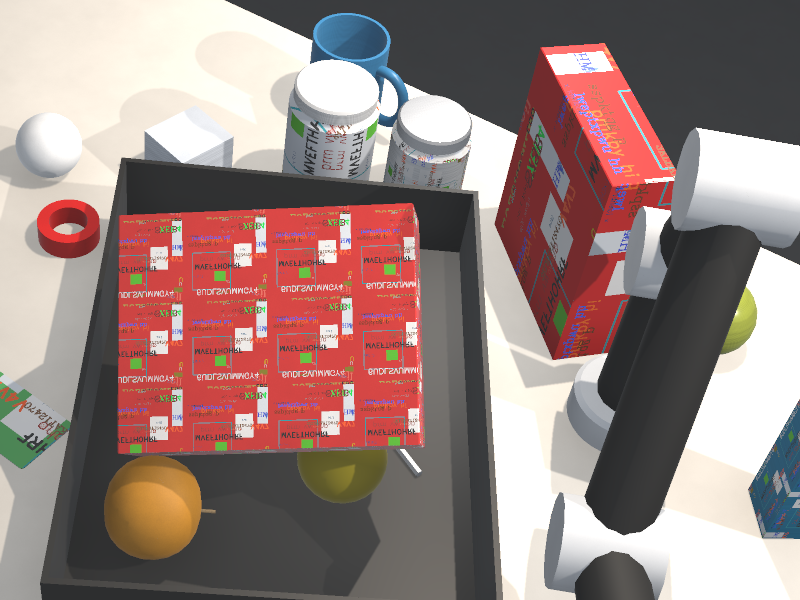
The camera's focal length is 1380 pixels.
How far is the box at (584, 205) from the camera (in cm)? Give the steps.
Actual size ≈ 23.7 cm
Edges: (547, 347), (620, 71)
Size in pixels = √((620 − 547)² + (347 − 71)²) = 285 px
Depth = focal length × actual size ÷ size in pixels = 1380 × 23.7 ÷ 285 = 114.8 cm
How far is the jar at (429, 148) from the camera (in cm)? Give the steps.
Actual size ≈ 8.0 cm
Edges: (423, 185), (438, 96)
Size in pixels = √((438 − 423)² + (185 − 96)²) = 90 px
Depth = focal length × actual size ÷ size in pixels = 1380 × 8.0 ÷ 90 = 122.7 cm
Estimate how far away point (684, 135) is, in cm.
255.3
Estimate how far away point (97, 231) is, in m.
1.168
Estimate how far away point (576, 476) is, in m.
1.084
